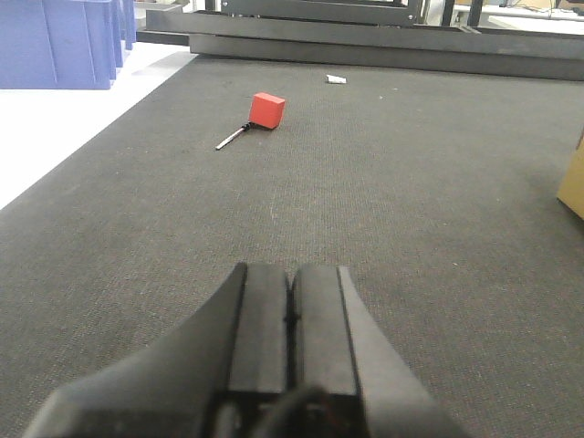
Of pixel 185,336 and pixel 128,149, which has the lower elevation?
pixel 128,149

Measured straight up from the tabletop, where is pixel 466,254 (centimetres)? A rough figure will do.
about 0 centimetres

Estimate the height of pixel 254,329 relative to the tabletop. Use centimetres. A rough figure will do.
about 14 centimetres

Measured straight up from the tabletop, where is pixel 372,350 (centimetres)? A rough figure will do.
about 14 centimetres

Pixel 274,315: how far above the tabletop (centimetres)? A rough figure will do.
about 14 centimetres

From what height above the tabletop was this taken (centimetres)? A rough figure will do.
about 20 centimetres

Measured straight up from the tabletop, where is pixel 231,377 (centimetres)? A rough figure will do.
about 14 centimetres

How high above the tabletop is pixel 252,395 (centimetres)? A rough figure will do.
about 14 centimetres

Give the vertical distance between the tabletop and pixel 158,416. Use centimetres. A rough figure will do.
about 15 centimetres

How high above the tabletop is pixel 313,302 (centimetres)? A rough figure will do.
about 14 centimetres

